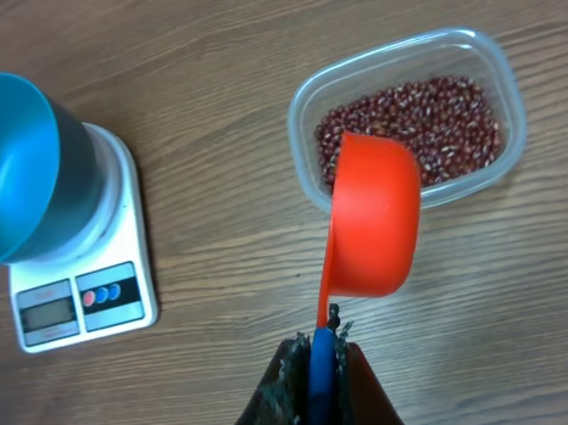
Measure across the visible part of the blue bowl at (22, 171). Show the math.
Physical size ≈ 15.0 cm
Edge pixels: (23, 78), (23, 258)
Apparent size = 258 - 78 = 180 px
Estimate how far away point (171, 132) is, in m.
0.405
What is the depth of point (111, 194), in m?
0.366
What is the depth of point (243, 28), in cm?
40.3
